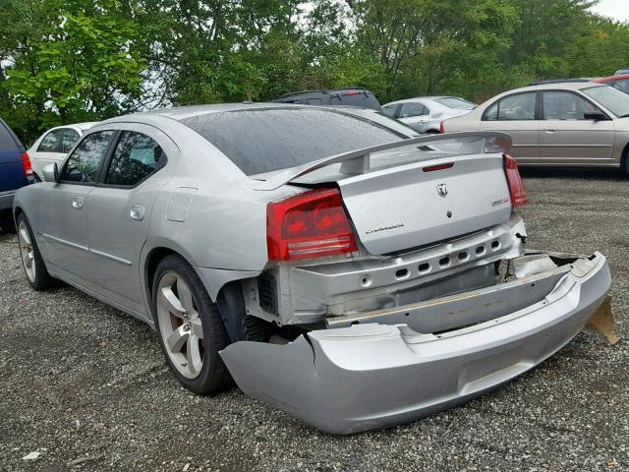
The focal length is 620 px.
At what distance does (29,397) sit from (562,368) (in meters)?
2.78

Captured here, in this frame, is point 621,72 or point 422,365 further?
point 621,72

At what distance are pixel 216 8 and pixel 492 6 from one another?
1497 cm

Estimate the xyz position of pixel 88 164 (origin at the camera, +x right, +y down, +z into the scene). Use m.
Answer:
(-1.51, -0.48, 4.16)

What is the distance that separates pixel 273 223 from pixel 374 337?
2.00 feet

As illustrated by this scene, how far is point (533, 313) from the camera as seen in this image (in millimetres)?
2650

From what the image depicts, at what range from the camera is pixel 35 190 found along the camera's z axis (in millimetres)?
4934

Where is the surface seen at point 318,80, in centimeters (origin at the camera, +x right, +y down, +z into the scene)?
(15, -545, 2169)

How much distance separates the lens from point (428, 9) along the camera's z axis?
27281mm

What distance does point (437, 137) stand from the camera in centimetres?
271

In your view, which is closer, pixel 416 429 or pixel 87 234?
pixel 416 429

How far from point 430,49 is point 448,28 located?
80.9 inches

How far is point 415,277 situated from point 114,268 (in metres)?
1.98

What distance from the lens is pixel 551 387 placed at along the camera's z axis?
9.53 ft

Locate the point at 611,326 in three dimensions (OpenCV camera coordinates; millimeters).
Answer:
(1520, 465, 3170)

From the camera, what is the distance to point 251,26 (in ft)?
71.2

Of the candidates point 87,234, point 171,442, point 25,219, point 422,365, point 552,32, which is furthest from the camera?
point 552,32

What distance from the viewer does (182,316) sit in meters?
3.15

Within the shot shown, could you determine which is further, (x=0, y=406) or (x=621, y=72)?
(x=621, y=72)

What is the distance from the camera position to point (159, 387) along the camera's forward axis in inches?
130

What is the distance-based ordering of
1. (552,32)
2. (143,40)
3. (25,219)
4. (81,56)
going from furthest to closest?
(552,32) → (143,40) → (81,56) → (25,219)

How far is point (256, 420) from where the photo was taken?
286cm

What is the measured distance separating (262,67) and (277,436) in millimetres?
19099
